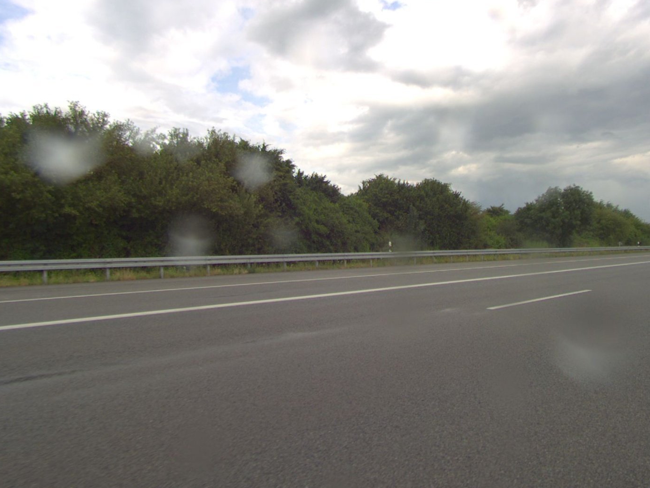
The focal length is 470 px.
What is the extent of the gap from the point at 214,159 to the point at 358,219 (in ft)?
51.8

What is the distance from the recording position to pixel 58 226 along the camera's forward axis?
22.9 metres

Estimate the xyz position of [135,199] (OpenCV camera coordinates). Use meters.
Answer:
(-10.25, -2.30, 24.79)

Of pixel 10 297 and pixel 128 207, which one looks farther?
pixel 128 207

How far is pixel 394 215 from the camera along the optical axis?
46.1 meters

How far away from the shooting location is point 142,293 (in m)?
12.0

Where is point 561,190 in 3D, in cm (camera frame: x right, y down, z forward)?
(3302, -725, 6665)

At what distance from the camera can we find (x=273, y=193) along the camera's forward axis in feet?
117

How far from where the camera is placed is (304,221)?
35.2m

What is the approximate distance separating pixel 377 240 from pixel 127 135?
78.2 ft

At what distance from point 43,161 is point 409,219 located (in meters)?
30.3

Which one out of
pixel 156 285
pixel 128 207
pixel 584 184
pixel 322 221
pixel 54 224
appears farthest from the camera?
pixel 584 184

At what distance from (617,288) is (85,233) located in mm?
23775

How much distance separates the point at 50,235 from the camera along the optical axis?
22760 mm

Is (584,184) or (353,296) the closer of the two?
(353,296)

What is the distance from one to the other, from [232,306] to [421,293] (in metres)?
5.15

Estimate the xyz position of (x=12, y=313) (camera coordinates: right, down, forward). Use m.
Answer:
(-5.94, 1.27, 8.66)

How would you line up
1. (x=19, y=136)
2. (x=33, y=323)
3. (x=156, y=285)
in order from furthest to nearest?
(x=19, y=136) > (x=156, y=285) > (x=33, y=323)

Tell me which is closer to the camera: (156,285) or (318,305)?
(318,305)

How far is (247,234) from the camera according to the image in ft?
99.3

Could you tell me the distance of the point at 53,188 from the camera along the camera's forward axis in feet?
69.7

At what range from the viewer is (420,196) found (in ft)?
150

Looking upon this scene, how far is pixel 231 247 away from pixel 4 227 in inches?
479
